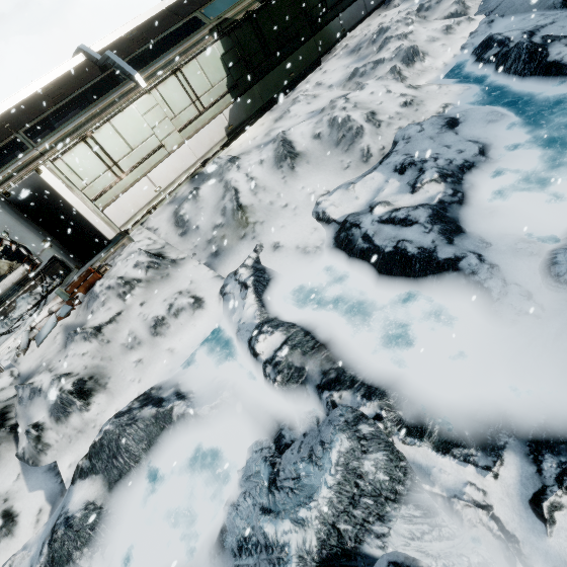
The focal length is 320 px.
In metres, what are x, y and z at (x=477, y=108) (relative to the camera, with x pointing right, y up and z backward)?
(4.60, 4.15, -7.63)

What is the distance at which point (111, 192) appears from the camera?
10.1m

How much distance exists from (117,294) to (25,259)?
3276 millimetres

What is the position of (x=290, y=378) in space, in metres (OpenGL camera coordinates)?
(0.10, -1.45, -5.01)

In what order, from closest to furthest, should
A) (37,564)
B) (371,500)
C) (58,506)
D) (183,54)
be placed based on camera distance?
(371,500), (37,564), (58,506), (183,54)

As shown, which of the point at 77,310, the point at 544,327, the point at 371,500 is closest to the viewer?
the point at 371,500

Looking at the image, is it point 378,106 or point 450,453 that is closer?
point 450,453

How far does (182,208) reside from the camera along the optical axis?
9.67m

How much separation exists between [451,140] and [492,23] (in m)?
6.85

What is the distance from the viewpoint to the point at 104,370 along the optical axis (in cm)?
688

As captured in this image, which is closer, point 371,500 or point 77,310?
point 371,500

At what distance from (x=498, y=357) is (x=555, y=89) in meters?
6.65

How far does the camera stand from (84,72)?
10.8 metres

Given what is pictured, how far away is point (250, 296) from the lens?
6.68 meters

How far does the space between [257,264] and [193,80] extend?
7.51m

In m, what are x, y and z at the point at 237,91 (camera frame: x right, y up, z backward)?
(-1.68, 7.02, -11.69)

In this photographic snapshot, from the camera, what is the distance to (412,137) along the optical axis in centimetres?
772

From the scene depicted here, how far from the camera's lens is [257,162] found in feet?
30.6

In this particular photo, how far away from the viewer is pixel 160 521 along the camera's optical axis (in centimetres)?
489

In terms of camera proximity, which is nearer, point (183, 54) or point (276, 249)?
point (276, 249)

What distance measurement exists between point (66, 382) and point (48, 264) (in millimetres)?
9864

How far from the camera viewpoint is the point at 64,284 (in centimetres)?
952

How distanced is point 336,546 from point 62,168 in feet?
35.3
